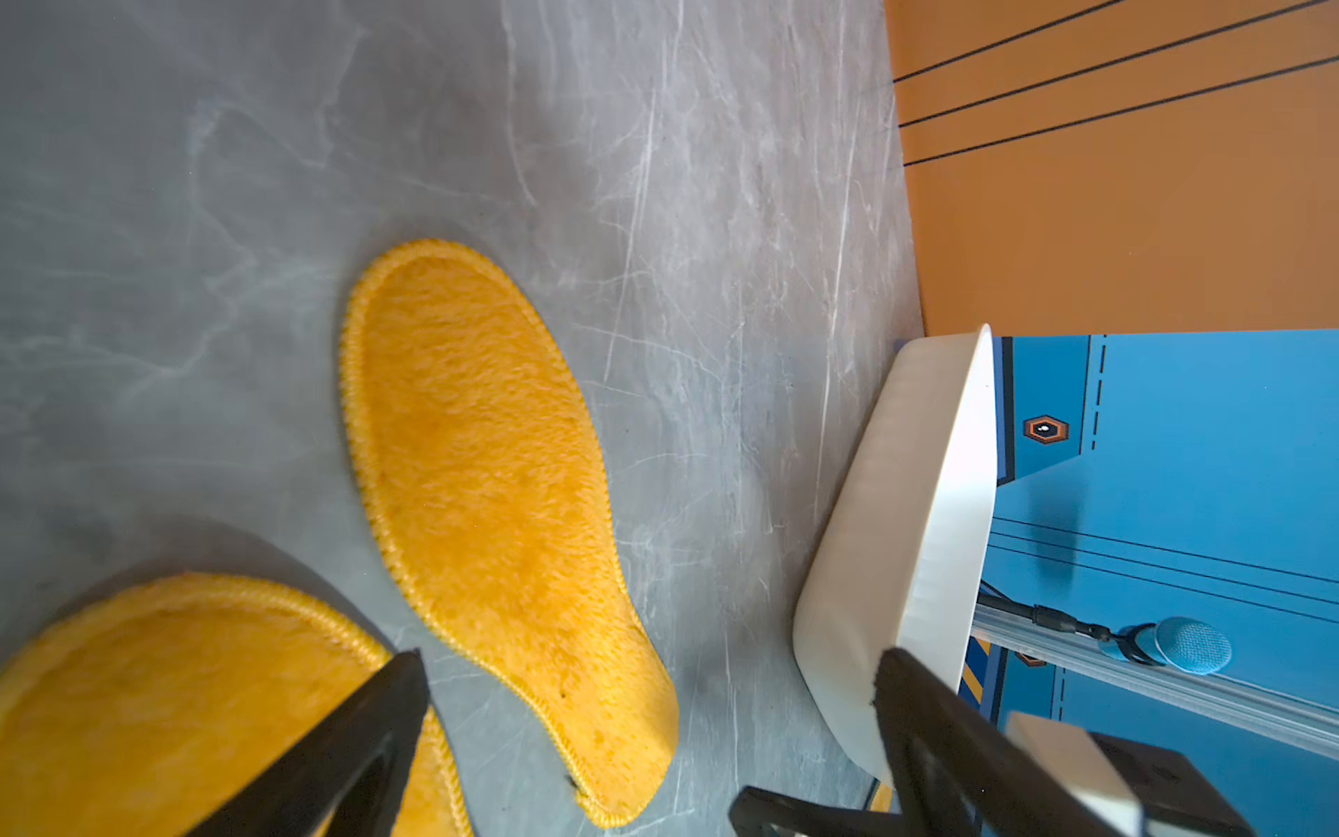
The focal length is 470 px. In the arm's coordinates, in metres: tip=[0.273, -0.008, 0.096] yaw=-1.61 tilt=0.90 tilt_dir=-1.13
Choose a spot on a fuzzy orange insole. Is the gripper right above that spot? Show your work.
Fuzzy orange insole: at (471, 434)
Going straight down, the gripper lands at: (473, 569)
Gap right in the image ≈ 0.002 m
Gap up in the image ≈ 0.039 m
Image right, in the arm's axes = (cos(yaw), sin(yaw)) = (cos(-1.61), sin(-1.61)) = (-0.039, -0.999)
Image up, in the arm's axes = (-sin(yaw), cos(yaw)) = (0.999, -0.039)
Move = gap right × image right + gap up × image up = 0.002 × (-0.039, -0.999) + 0.039 × (0.999, -0.039) = (0.039, -0.004) m
Goal = tip + move = (0.273, -0.008) + (0.039, -0.004) = (0.312, -0.012) m
Distance to move = √(0.039² + (-0.004)²) = 0.039 m
Lined up (within 0.02 m)? 0.039 ≥ 0.02, so no
